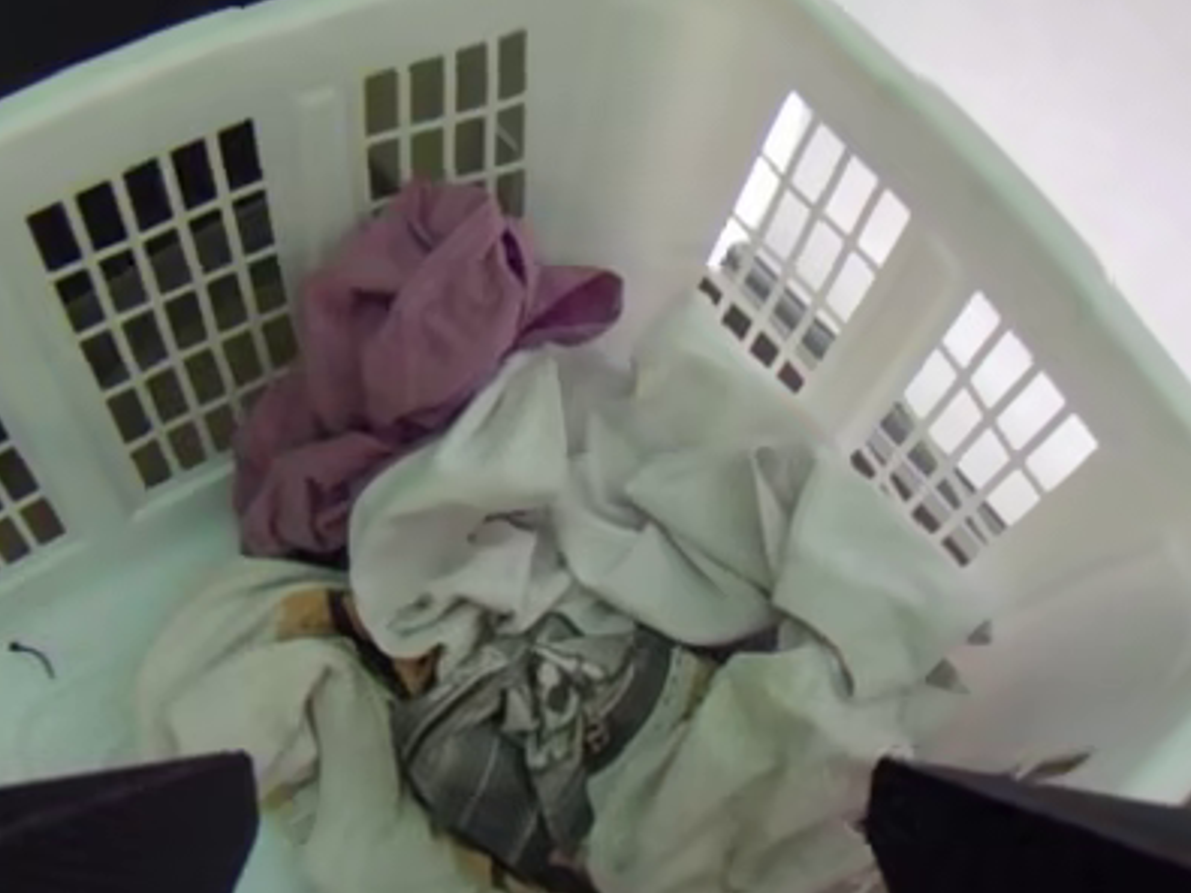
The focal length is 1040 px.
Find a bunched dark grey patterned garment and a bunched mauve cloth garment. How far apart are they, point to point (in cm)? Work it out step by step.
Bunched dark grey patterned garment: pixel (508, 749), depth ≈ 41.1 cm
Bunched mauve cloth garment: pixel (417, 324), depth ≈ 42.3 cm
Offset across the image ≈ 17.7 cm
Depth offset = 42.3 - 41.1 = 1.2 cm
Distance = √(offset across the image² + depth offset²) = √(17.7² + 1.2²) = 17.7 cm
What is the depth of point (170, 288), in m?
0.433
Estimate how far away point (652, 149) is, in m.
0.488
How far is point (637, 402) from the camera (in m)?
0.494
